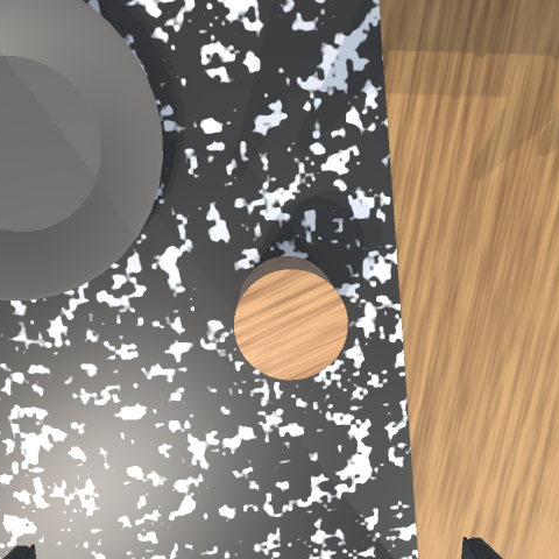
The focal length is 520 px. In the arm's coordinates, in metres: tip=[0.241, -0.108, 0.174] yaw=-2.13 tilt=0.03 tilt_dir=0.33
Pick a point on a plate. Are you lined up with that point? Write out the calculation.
Plate: pixel (21, 144)
Spot straight below the gripper: (259, 361)
Offset right in the picture: about -0.120 m
Offset up in the picture: about 0.115 m
Picture right, in the arm's axes = (cos(yaw), sin(yaw)) = (cos(-2.13), sin(-2.13)) = (-0.531, -0.848)
Picture up, in the arm's axes = (-sin(yaw), cos(yaw)) = (0.848, -0.531)
Move = offset right * picture right + offset up * picture up = -0.120 * (-0.531, -0.848) + 0.115 * (0.848, -0.531) = (0.161, 0.041) m
New position = tip + move = (0.241, -0.108) + (0.161, 0.041) = (0.402, -0.067) m
Length of the move = sqrt(0.161^2 + 0.041^2) = 0.166 m
Lined up (within 0.02 m)? 0.166 >= 0.02, so no
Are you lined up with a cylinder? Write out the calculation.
Cylinder: pixel (290, 319)
Spot straight below the gripper: (259, 361)
Offset right in the picture: about 0.015 m
Offset up in the picture: about 0.035 m
Picture right, in the arm's axes = (cos(yaw), sin(yaw)) = (cos(-2.13), sin(-2.13)) = (-0.531, -0.848)
Picture up, in the arm's axes = (-sin(yaw), cos(yaw)) = (0.848, -0.531)
Move = offset right * picture right + offset up * picture up = 0.015 * (-0.531, -0.848) + 0.035 * (0.848, -0.531) = (0.022, -0.031) m
New position = tip + move = (0.241, -0.108) + (0.022, -0.031) = (0.263, -0.139) m
Length of the move = sqrt(0.022^2 + (-0.031)^2) = 0.038 m
Lined up (within 0.02 m)? 0.038 >= 0.02, so no
